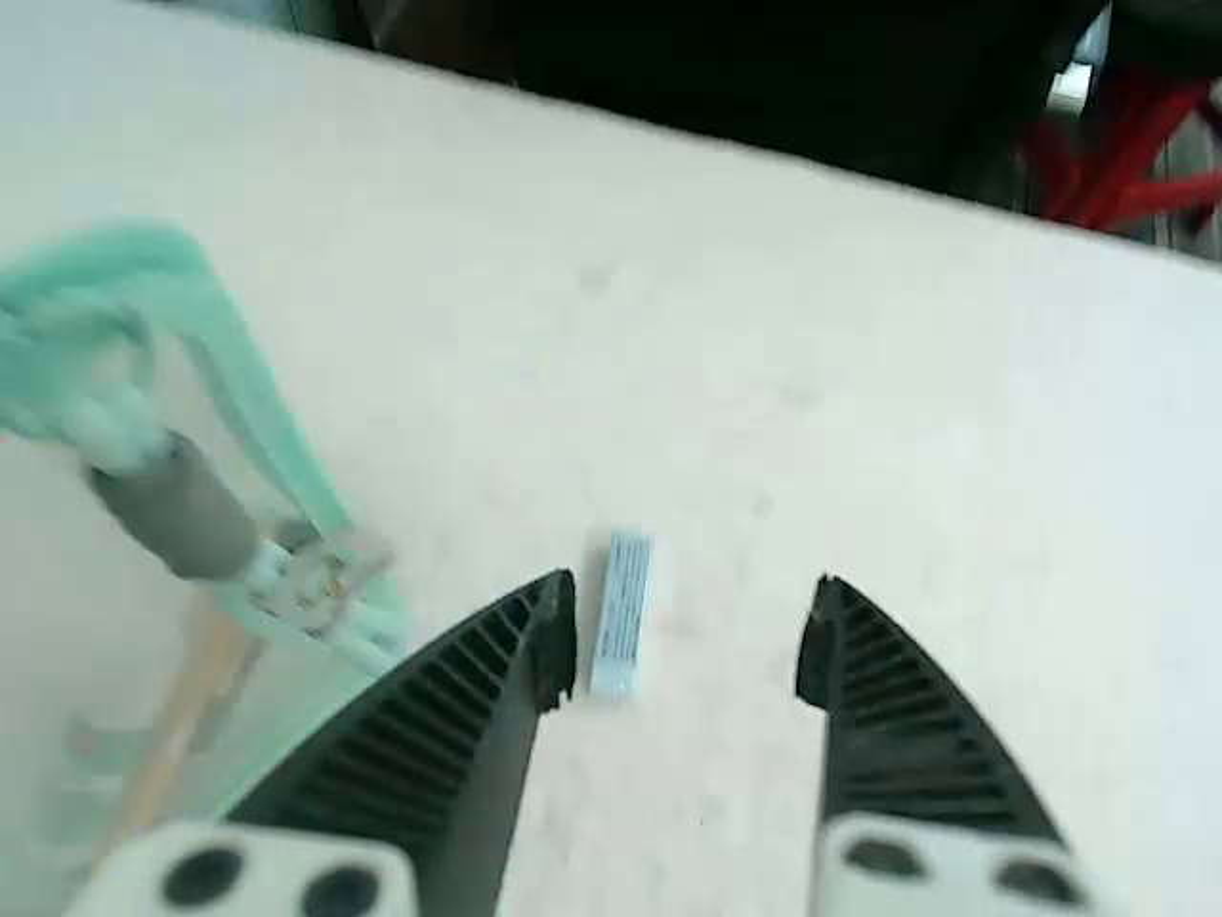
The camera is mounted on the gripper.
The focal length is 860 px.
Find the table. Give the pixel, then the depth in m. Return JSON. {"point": [858, 342], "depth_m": 0.410}
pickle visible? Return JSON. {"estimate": false}
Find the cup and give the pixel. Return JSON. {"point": null}
